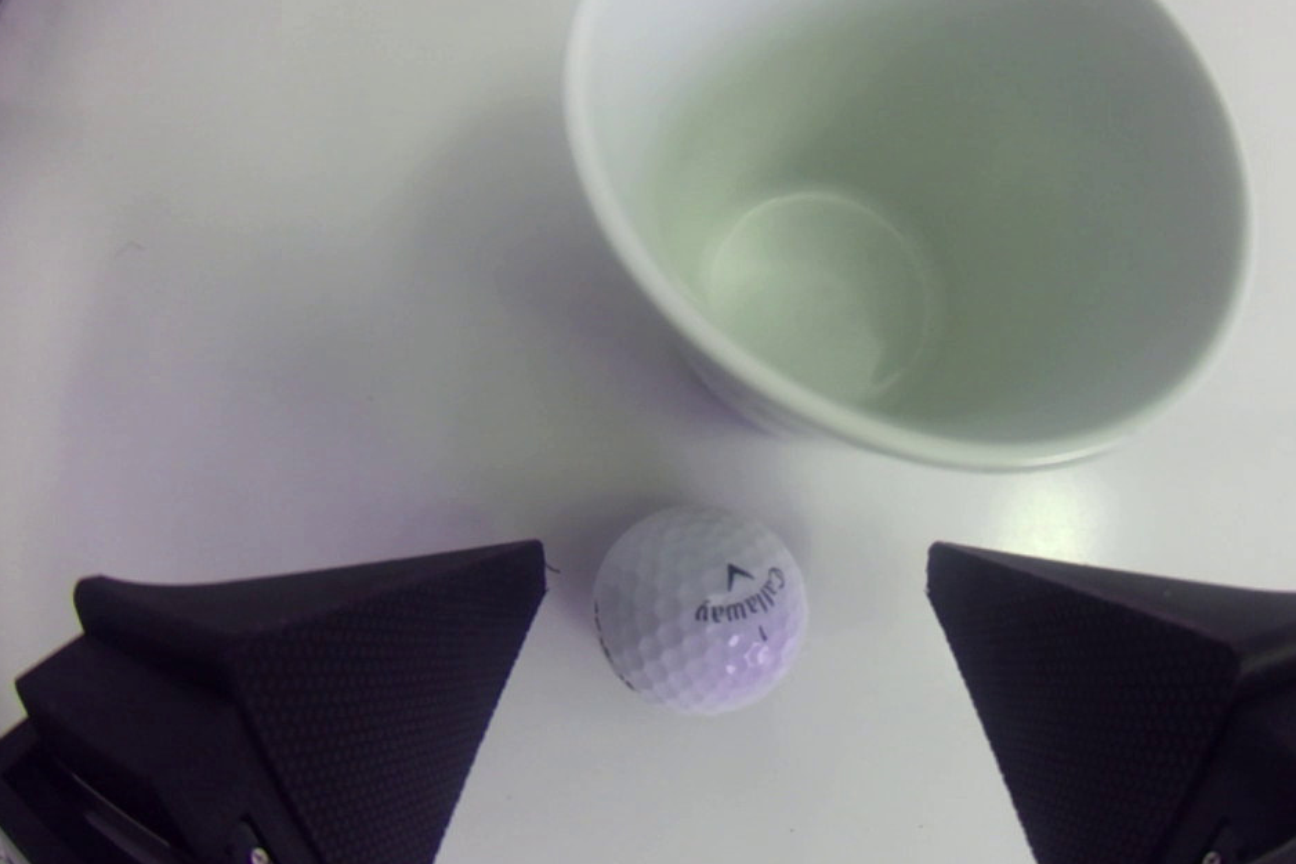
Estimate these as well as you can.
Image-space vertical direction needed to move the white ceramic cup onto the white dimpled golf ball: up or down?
down
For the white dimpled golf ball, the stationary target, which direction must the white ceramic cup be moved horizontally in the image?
left
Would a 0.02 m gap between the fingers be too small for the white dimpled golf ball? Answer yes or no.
yes
